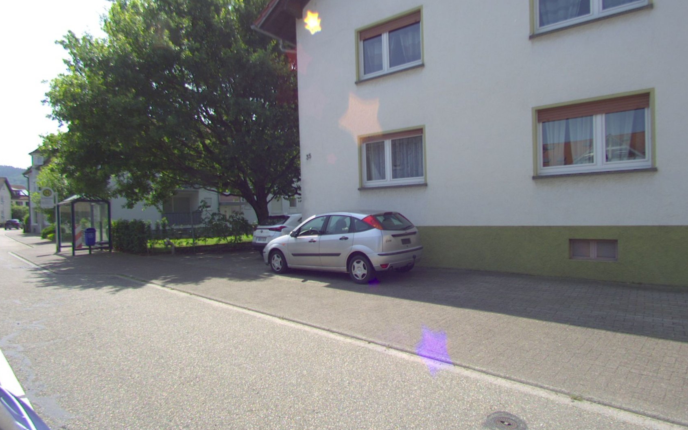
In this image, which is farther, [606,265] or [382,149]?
[382,149]

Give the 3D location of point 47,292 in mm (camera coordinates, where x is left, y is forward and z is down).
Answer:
(6301, 8706, 1598)

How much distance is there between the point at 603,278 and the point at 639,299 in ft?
4.72

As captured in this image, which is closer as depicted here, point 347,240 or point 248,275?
point 347,240

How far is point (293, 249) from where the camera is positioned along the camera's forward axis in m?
9.35

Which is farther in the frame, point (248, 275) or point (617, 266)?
point (248, 275)

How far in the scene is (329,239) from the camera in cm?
859

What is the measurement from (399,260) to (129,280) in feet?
23.0

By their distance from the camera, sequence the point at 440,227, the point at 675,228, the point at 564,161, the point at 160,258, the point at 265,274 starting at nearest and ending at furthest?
the point at 675,228 → the point at 564,161 → the point at 440,227 → the point at 265,274 → the point at 160,258

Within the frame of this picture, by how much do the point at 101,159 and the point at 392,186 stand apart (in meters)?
11.9

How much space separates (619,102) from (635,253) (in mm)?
2657

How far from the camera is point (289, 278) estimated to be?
9391mm

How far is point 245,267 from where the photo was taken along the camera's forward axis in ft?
38.3

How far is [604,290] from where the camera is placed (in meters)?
6.82

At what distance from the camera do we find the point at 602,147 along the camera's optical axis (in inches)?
297

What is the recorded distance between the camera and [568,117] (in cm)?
784

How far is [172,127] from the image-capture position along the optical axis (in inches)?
546

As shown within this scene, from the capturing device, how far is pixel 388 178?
1034 cm

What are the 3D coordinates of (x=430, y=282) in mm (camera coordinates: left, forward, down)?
(-1705, 7995, 1293)

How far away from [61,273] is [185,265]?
3.46 meters

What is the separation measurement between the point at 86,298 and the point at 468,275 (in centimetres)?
769

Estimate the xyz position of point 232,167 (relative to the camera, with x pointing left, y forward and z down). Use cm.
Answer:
(522, 1902, -213)

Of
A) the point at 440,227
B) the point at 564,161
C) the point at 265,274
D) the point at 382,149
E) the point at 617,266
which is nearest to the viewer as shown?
the point at 617,266
